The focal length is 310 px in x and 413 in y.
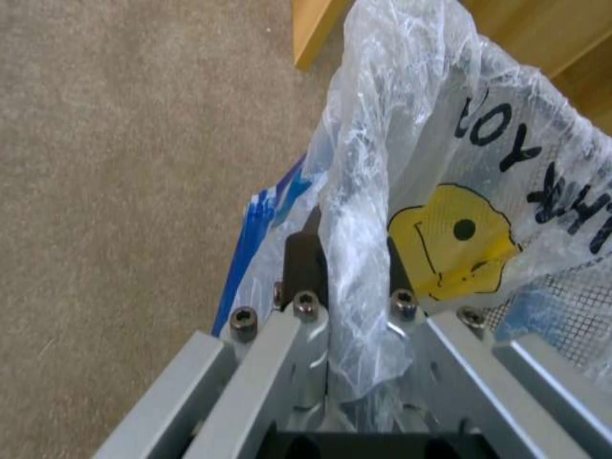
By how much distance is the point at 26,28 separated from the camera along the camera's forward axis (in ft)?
1.262

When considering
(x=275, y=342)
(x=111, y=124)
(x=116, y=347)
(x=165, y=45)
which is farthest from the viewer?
(x=165, y=45)

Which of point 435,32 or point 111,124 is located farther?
point 111,124

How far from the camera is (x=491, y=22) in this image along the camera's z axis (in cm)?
102.6

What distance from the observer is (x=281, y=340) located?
0.083m

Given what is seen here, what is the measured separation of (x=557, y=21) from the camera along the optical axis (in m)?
0.852

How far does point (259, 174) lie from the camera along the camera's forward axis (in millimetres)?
501

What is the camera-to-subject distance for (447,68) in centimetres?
14.6

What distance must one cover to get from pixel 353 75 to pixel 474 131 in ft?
0.284

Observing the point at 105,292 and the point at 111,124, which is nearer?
the point at 105,292

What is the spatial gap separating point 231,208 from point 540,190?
376 millimetres

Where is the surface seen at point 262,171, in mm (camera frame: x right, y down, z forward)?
(-67, -75, 507)

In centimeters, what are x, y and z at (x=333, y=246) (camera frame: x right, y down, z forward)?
(1.1, 0.4, 11.2)

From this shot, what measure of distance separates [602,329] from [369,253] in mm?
192

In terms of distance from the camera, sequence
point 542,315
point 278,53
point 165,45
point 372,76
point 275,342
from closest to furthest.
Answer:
1. point 275,342
2. point 372,76
3. point 542,315
4. point 165,45
5. point 278,53

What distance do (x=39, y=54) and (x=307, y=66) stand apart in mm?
417

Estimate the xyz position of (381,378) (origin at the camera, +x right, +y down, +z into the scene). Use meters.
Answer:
(0.024, 0.034, 0.094)

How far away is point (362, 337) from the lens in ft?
0.319

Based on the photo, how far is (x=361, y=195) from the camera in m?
0.114

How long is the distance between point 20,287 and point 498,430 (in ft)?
1.397

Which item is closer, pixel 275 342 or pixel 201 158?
pixel 275 342

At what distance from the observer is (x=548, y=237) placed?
0.200m

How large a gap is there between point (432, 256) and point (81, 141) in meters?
0.415
